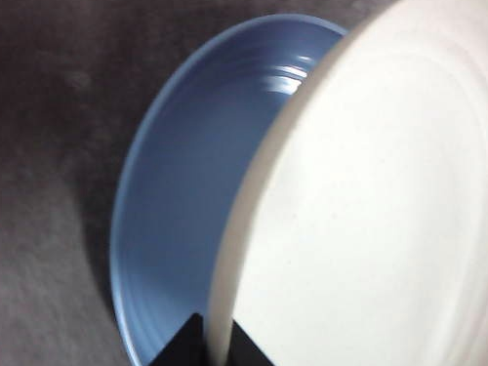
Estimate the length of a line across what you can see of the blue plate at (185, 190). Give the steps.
Real size ≈ 14.7 cm
Edge pixels: (118, 327), (274, 15)
Size in the image = √((274 − 118)² + (327 − 15)²) = 349 px
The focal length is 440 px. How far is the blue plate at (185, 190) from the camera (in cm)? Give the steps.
Distance = focal length × real size / size in the image = 440 × 14.7 / 349 = 18.5 cm
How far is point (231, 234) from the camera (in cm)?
8.9
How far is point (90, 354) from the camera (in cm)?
18.9
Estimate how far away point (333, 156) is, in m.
0.137
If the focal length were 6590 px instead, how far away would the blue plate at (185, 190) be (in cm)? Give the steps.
Distance = focal length × real size / size in the image = 6590 × 14.7 / 349 = 277.6 cm
